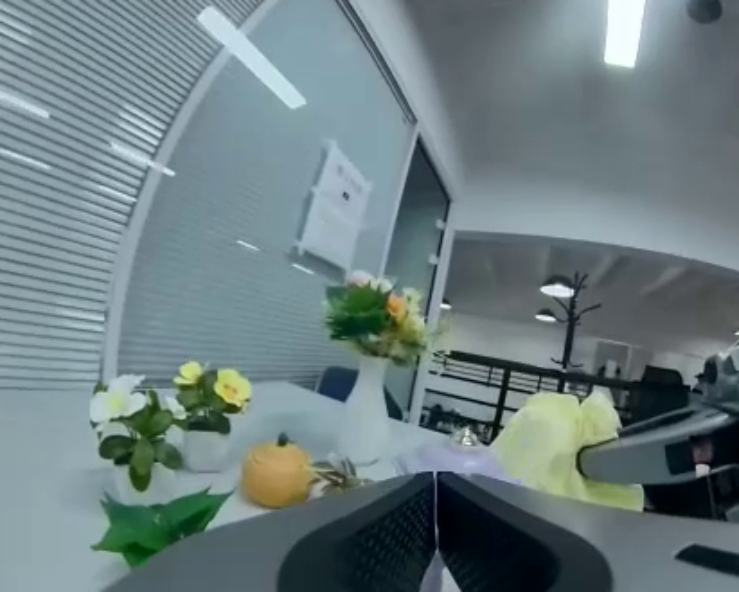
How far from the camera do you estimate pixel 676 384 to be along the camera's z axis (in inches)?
41.65

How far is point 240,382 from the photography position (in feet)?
1.263

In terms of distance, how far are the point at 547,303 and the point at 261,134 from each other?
3599 millimetres

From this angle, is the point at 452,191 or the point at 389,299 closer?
the point at 389,299

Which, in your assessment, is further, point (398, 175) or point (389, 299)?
point (398, 175)

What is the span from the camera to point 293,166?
3.347ft

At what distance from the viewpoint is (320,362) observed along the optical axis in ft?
4.048

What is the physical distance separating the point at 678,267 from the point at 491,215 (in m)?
1.921

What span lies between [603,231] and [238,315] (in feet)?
8.915

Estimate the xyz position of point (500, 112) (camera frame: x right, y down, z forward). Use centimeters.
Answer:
(107.1, -170.0, 205.3)

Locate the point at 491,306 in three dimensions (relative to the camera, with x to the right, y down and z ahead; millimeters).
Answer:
(1687, 123, 3508)

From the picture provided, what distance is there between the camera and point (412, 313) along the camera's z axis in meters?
0.465

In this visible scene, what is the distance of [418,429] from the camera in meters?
0.696

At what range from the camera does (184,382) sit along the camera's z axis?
340 millimetres

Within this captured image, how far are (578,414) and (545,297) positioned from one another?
3734 millimetres

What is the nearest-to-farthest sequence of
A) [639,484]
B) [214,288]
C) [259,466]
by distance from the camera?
[639,484] → [259,466] → [214,288]

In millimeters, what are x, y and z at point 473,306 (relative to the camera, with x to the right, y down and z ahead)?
(1460, 132, 3631)

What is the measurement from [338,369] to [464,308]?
291.8 centimetres

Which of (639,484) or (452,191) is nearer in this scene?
(639,484)

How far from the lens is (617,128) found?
60.52 inches

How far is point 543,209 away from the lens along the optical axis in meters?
2.173

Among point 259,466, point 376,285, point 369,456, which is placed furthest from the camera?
point 376,285

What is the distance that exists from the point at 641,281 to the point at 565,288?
1145mm
